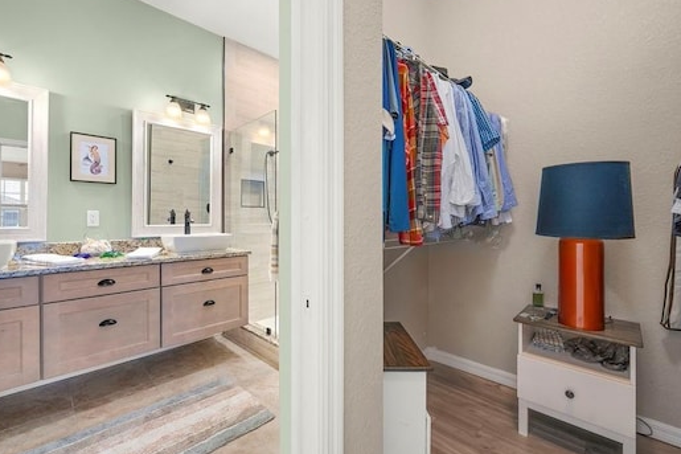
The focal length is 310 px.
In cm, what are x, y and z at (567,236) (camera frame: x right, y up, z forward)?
(92, -4, 135)

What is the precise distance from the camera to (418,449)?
105 cm

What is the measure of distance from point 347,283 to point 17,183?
89.6 inches

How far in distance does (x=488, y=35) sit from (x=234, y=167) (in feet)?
7.23

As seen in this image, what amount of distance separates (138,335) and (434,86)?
7.20 ft

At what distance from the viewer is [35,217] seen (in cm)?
184

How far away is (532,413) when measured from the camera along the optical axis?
69.1 inches

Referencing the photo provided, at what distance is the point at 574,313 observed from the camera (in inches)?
58.6

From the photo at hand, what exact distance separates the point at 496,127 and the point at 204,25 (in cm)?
246

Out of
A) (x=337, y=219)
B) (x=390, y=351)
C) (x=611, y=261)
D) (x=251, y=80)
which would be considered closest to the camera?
(x=337, y=219)

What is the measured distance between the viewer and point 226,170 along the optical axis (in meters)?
2.83

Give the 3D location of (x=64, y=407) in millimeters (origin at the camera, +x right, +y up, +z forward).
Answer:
(-1563, -1014, 1672)

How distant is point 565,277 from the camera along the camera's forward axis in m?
1.52

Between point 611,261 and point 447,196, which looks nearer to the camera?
point 447,196

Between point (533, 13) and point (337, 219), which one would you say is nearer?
point (337, 219)

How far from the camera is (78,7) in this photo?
200cm

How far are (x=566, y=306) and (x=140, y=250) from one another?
2.51 meters

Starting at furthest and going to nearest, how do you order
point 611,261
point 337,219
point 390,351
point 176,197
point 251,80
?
1. point 251,80
2. point 176,197
3. point 611,261
4. point 390,351
5. point 337,219

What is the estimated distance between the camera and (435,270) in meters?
2.30

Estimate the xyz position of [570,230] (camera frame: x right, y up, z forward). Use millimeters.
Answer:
(923, -16, 1329)

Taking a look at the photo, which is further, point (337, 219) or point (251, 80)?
point (251, 80)

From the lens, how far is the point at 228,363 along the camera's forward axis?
88.6 inches

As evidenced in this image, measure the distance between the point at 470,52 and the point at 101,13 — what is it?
8.47 ft
